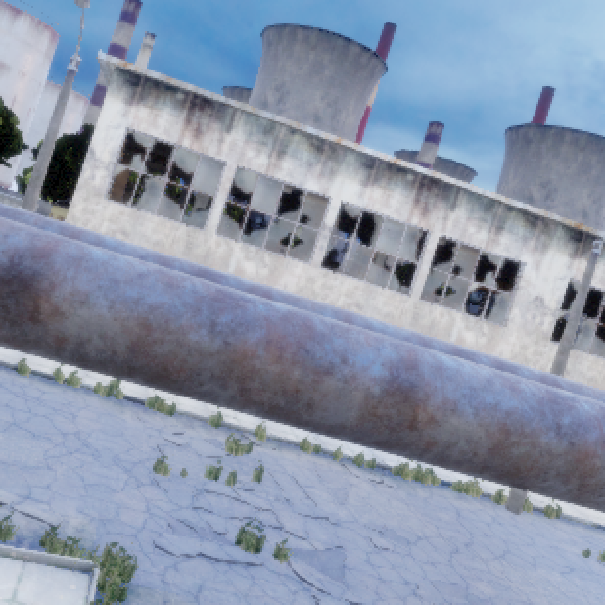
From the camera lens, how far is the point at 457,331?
25061mm

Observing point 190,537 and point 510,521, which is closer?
point 190,537

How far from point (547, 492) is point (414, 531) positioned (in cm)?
1389

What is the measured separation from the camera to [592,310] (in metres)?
48.1

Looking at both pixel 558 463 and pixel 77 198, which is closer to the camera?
pixel 558 463

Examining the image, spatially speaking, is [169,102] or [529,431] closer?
[529,431]

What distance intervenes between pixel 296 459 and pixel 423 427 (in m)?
16.1

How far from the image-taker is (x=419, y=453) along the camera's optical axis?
336 centimetres

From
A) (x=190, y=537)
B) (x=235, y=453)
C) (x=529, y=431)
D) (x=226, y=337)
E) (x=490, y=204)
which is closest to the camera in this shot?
(x=226, y=337)

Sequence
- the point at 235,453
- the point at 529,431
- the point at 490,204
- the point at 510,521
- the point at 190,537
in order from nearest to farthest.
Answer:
the point at 529,431 → the point at 190,537 → the point at 235,453 → the point at 510,521 → the point at 490,204

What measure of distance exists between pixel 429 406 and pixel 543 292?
79.1 feet

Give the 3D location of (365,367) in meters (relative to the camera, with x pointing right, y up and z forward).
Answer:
(0.28, -0.30, 3.15)

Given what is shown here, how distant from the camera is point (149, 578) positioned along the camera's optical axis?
1039 cm

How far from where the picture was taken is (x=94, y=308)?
108 inches

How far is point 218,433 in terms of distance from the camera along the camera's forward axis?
18.5 meters

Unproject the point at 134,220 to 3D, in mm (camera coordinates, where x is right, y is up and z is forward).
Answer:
(-5979, 2937, 21296)

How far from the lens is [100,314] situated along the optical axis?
2.76m

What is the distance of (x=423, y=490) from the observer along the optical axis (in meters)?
20.3

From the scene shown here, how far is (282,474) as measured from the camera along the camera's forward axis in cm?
1706

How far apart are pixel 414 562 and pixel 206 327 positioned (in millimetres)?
13405

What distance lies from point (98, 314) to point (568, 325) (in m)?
20.4

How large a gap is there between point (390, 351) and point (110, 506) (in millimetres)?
10414

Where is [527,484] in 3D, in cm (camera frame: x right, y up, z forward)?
(115, -92, 355)
